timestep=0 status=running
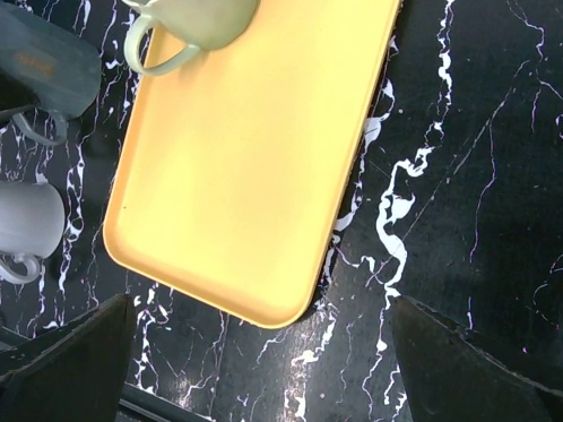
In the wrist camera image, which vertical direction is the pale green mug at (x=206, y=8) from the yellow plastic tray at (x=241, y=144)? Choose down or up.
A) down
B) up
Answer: B)
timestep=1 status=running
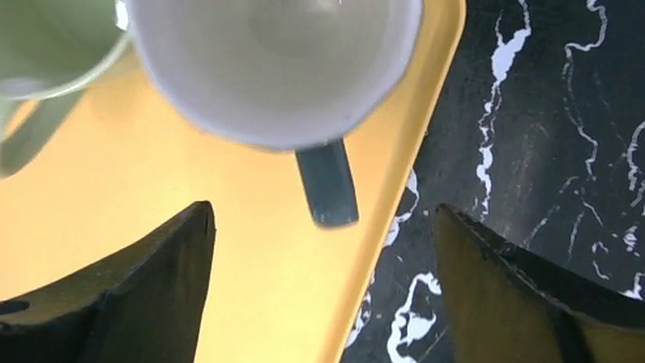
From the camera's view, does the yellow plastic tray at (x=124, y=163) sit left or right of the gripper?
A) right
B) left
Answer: B)
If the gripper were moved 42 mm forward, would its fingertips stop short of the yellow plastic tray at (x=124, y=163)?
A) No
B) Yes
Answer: B)
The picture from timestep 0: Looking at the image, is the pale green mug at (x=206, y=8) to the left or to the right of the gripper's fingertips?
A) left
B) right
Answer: A)
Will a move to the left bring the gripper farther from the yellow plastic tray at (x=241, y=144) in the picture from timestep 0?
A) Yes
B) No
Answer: B)
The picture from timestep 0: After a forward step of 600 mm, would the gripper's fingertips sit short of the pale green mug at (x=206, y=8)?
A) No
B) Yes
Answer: A)
